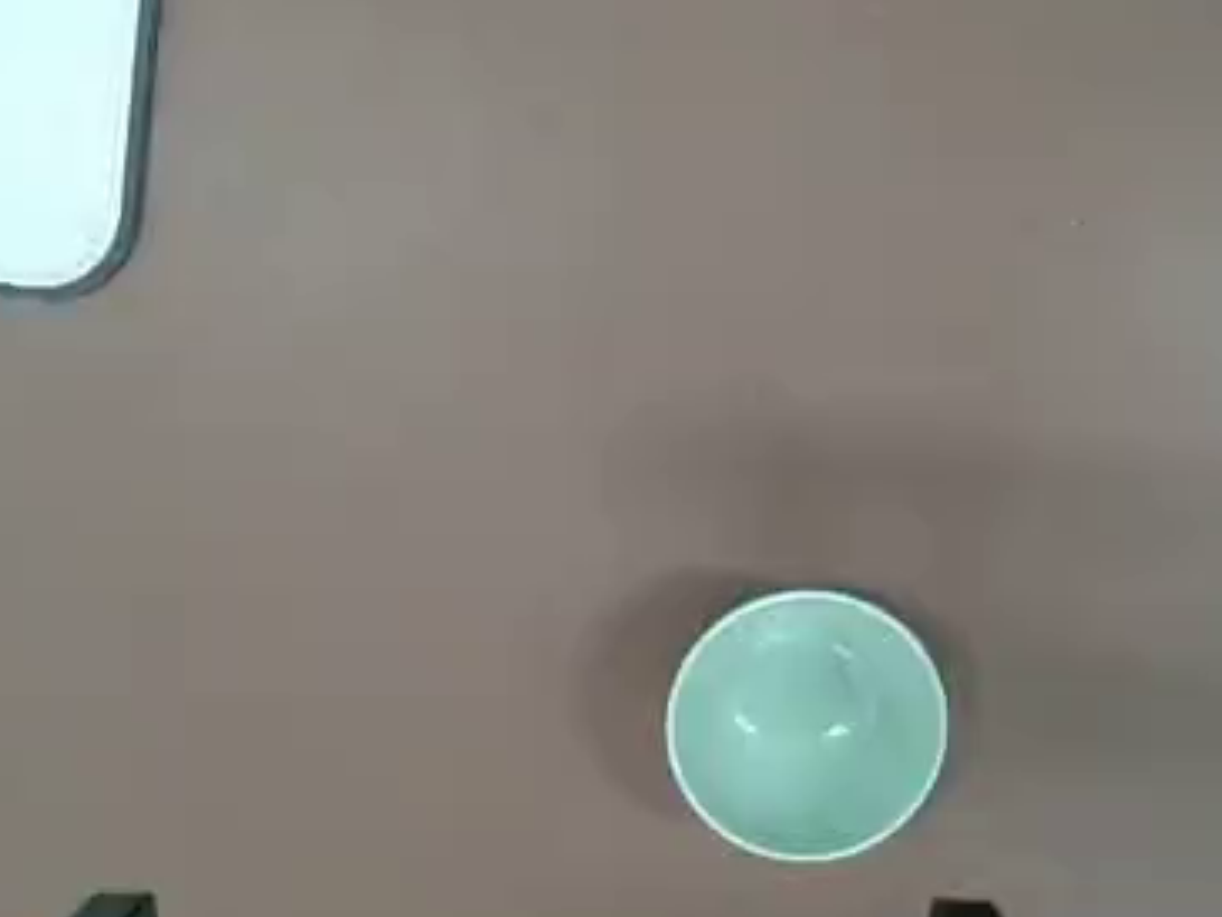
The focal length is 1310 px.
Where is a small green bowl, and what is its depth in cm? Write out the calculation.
Pixel: (804, 707)
Edge pixels: (666, 727), (945, 727)
Apparent span = 945 - 666 = 279 px
Physical span ~ 12.1 cm
Depth = focal length * physical span / apparent span = 1310 * 12.1 / 279 = 56.8 cm
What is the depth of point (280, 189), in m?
0.586
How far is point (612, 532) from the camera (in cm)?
60.4
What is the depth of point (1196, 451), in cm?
59.3
